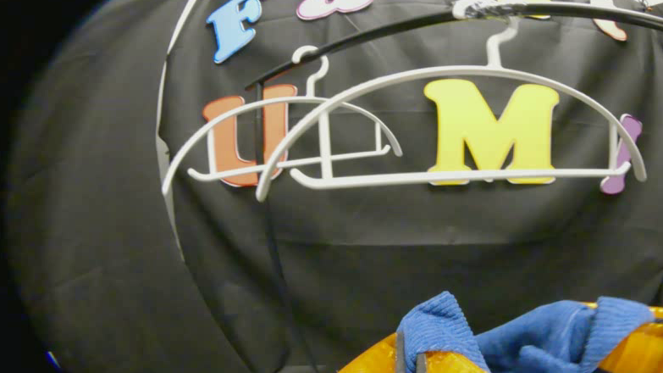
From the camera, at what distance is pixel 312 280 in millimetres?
649

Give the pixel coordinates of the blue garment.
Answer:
(540,342)

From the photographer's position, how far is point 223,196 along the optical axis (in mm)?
698

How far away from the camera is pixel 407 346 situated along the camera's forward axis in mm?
101

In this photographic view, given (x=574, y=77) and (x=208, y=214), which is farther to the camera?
(x=208, y=214)

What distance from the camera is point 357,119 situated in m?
0.59

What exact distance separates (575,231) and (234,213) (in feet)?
2.94

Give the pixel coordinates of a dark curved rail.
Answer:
(619, 17)

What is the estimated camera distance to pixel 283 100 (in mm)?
299

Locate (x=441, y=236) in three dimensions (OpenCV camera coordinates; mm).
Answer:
(239, 125, 547)

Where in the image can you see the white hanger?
(457, 119)

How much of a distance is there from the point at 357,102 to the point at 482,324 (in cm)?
74.1

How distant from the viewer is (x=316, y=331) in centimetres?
69.6

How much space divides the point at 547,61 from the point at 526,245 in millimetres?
543

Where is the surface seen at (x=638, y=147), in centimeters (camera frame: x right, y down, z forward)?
(78.5, -16.6, 35.5)

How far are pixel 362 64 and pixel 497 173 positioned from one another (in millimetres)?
513

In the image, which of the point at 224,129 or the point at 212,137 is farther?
the point at 224,129

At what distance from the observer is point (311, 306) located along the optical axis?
0.68m

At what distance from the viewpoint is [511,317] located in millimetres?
548
